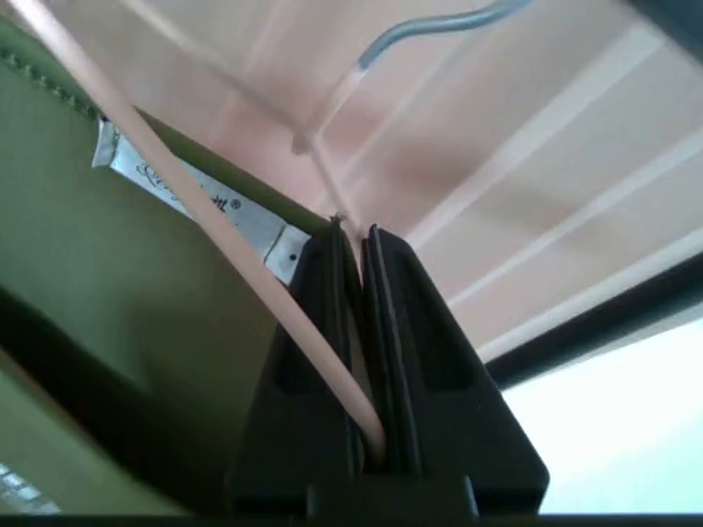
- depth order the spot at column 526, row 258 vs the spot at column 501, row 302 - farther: The spot at column 501, row 302.
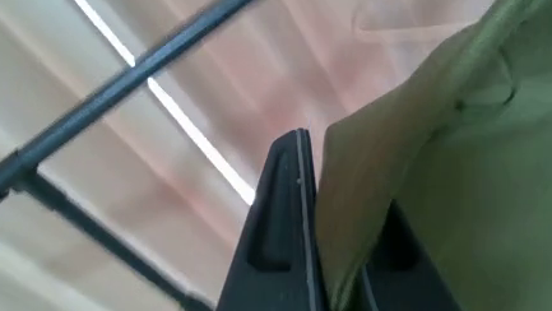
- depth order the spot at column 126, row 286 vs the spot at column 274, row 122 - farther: The spot at column 126, row 286.
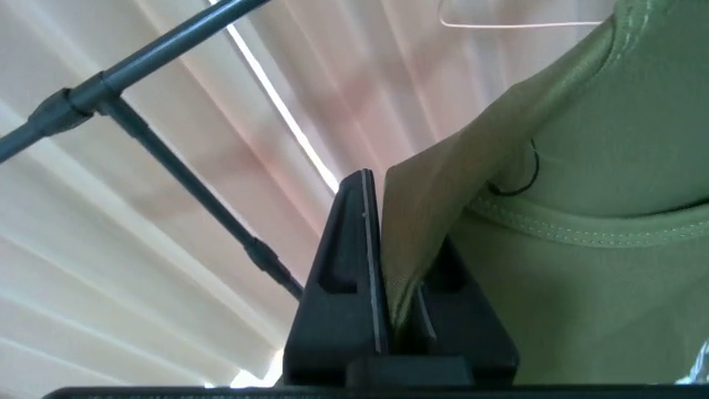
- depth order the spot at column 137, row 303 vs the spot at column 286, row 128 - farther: The spot at column 137, row 303.
